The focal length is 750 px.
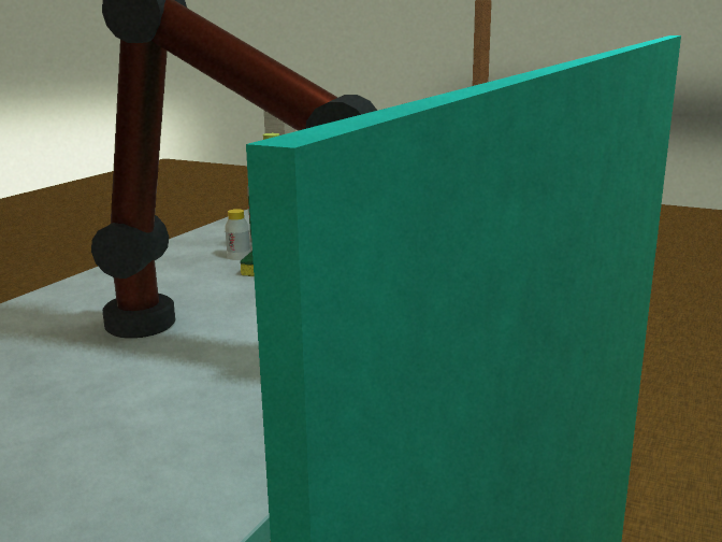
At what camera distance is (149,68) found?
3.194 ft

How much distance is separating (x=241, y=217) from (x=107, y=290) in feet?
0.911

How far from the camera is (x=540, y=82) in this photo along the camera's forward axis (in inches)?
20.93

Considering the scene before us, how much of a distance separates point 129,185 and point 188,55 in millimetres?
203

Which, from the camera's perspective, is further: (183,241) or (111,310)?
(183,241)

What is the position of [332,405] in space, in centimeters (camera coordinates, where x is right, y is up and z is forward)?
(-1.2, -5.5, 30.7)

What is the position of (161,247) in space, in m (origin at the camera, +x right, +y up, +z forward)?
(-0.291, 0.034, 1.100)

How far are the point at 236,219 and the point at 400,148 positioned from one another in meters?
1.101

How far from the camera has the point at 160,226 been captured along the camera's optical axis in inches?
43.32

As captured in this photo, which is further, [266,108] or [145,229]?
[145,229]

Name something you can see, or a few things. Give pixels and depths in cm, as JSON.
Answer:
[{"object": "bottle", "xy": [236, 236], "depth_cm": 140.5}]

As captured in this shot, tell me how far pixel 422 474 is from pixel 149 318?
74.0 cm

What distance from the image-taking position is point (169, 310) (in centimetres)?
110.3

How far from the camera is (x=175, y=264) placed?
4.607ft

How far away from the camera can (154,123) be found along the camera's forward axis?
3.303 ft

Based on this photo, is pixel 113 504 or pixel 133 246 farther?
pixel 133 246

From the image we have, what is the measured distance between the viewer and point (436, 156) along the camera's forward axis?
372mm

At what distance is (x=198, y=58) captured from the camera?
929mm
